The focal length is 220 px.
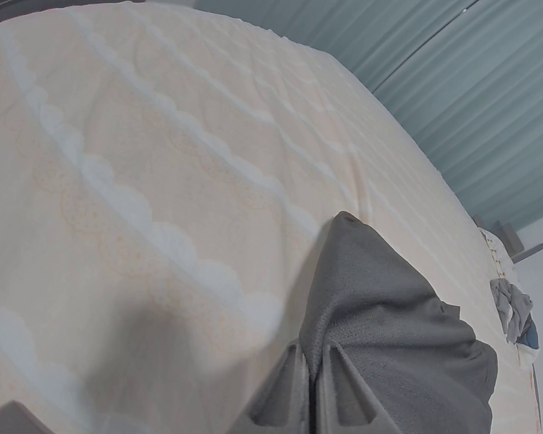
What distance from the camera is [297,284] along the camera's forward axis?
120mm

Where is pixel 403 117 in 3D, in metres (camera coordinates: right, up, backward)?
(0.846, 0.689, -1.202)

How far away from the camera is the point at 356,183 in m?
0.23

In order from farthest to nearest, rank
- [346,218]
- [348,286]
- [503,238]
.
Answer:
[503,238]
[346,218]
[348,286]

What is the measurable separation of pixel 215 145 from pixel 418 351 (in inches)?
9.00

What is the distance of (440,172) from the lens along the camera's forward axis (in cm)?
125.5

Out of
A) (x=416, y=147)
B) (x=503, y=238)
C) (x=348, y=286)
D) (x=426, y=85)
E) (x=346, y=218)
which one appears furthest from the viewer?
(x=503, y=238)

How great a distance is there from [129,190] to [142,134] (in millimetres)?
43

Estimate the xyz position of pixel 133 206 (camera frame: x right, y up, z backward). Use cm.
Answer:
(-6.6, 0.6, -9.8)

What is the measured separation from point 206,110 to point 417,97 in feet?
4.95

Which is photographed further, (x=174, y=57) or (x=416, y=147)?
(x=416, y=147)

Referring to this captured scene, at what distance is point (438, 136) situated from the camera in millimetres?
1146

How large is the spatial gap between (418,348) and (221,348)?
0.532 ft

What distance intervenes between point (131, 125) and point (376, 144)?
413mm

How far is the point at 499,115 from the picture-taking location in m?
0.84

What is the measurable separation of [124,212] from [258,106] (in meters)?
0.17

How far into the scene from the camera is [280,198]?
15.3 cm

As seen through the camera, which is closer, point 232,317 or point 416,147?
point 232,317

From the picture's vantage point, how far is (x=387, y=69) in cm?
109.2

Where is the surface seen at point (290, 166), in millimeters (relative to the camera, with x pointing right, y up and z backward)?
(15, 43, -181)

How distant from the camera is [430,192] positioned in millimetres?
502

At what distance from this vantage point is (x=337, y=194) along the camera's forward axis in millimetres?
199

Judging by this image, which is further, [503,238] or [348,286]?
[503,238]
